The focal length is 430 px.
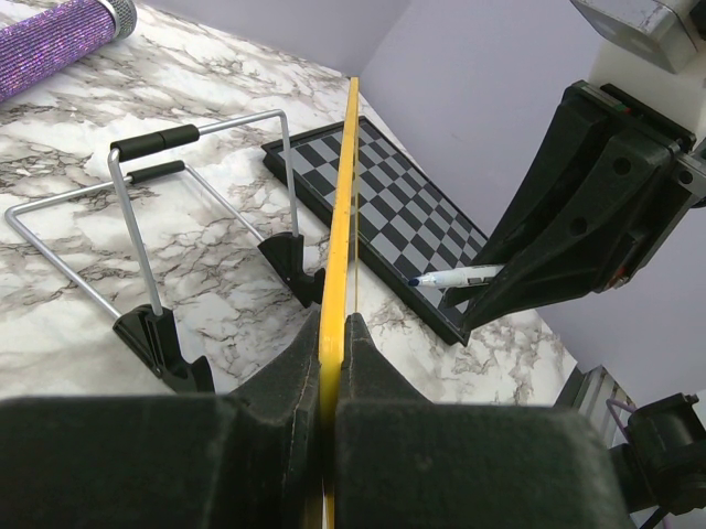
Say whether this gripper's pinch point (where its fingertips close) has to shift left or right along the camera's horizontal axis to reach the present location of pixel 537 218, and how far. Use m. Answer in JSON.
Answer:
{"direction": "right", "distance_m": 0.101}

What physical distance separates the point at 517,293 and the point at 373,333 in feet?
0.68

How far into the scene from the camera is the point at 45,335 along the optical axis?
24.3 cm

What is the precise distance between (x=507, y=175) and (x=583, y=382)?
37.4 cm

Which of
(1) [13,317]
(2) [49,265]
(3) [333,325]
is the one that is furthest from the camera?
(2) [49,265]

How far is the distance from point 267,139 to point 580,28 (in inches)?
20.99

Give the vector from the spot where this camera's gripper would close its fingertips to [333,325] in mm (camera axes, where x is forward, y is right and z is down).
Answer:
(-38, 1, -4)

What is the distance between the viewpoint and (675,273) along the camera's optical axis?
65.1 cm

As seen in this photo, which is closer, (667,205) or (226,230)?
(667,205)

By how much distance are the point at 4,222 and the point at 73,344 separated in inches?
3.71

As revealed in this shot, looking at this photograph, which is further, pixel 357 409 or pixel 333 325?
pixel 333 325

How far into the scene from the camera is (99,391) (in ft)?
0.80

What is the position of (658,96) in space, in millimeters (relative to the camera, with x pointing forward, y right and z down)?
(183, 129, -74)

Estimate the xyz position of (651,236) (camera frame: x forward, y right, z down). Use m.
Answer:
(0.212, 0.147, -0.017)

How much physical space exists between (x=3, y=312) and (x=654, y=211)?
0.34 m

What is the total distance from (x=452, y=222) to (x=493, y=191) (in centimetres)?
16.3

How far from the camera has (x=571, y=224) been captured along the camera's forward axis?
206mm

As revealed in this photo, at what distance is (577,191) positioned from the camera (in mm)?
202

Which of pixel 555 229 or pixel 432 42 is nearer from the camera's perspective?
pixel 555 229

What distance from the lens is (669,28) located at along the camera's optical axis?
5.77 inches

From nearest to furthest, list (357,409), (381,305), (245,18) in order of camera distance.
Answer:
(357,409), (381,305), (245,18)

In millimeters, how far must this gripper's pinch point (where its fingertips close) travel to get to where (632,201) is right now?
146

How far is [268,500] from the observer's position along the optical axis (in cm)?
5.7

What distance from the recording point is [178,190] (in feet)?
1.25

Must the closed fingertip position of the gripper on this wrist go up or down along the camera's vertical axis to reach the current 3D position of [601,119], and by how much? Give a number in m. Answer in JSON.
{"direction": "up", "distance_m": 0.086}

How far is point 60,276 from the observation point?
10.60 inches

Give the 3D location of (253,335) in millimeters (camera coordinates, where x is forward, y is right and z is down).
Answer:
(333, -79, 51)
